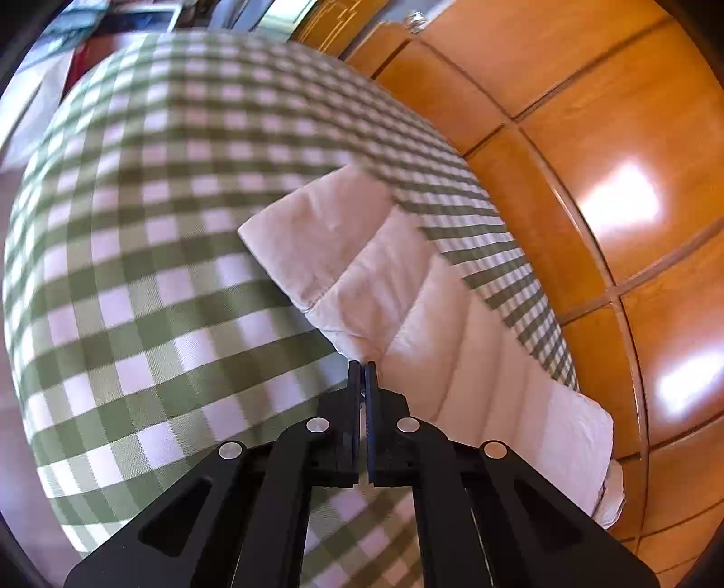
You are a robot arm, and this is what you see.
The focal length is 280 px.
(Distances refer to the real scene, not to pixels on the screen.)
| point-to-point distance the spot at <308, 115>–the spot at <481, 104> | 49.5 cm |
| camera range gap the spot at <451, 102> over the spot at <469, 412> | 35.5 cm |
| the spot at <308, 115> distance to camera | 20.0 cm |
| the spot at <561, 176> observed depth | 40.7 cm |
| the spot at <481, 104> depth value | 46.7 cm |
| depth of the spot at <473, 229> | 30.4 cm |
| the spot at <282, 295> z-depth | 12.2 cm |
